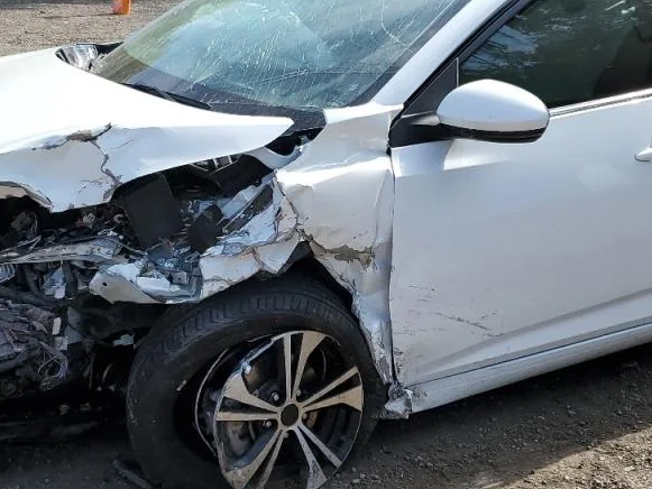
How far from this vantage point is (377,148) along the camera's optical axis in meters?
3.42

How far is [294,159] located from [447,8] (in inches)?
31.0

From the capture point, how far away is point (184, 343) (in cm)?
325

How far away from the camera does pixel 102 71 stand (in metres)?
4.21

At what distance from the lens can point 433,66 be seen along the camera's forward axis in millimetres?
3526

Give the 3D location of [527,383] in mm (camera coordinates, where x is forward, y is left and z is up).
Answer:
(4384, -799, -547)

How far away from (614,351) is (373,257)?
1.17m

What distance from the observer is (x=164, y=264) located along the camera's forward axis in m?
3.25

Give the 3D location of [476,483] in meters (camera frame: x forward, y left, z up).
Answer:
(3.68, -0.50, -0.79)

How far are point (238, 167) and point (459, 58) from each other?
2.63ft

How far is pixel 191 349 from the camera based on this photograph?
3.25 meters

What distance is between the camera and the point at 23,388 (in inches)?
134

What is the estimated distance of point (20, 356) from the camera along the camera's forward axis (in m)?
3.30

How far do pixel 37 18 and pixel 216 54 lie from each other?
548 inches

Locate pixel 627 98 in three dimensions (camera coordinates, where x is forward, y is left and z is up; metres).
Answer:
(3.84, -1.05, 0.51)

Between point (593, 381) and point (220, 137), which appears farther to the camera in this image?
point (593, 381)

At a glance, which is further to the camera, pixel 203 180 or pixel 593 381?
pixel 593 381

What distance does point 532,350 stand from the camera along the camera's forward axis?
3.80 metres

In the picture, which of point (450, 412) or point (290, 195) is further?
point (450, 412)

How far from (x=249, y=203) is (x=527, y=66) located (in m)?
1.08

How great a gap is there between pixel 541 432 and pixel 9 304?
193cm
